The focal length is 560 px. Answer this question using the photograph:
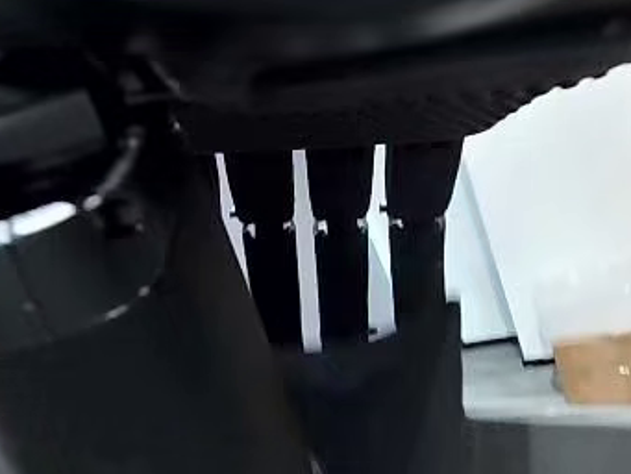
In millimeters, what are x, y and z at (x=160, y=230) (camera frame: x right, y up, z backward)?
(-18, 1, -63)

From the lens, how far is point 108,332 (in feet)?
0.202

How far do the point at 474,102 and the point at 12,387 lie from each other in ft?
0.208

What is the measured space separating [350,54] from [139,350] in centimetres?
3.9

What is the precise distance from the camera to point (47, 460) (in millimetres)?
66

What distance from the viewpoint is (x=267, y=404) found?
0.075 metres

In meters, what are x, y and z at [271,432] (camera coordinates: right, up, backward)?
(-0.006, -0.027, -0.075)

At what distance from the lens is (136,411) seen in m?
0.065

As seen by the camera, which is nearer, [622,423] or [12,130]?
[12,130]

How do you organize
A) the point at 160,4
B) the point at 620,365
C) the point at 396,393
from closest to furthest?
the point at 160,4, the point at 396,393, the point at 620,365

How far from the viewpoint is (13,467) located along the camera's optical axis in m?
0.068

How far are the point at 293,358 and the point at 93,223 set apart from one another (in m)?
0.044

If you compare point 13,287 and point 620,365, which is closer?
point 13,287

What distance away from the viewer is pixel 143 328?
0.063 m

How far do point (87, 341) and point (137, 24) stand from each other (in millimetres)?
34

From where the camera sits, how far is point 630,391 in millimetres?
1440

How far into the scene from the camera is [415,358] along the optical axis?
0.096 m

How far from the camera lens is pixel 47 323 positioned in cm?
6.0

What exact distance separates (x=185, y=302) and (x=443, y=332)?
0.166ft

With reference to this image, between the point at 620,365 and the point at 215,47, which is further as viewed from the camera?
the point at 620,365

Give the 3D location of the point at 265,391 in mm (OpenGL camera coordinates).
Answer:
(-7, -21, -75)

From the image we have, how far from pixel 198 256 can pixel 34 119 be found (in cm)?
2.3

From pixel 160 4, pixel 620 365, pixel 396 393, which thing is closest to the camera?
pixel 160 4
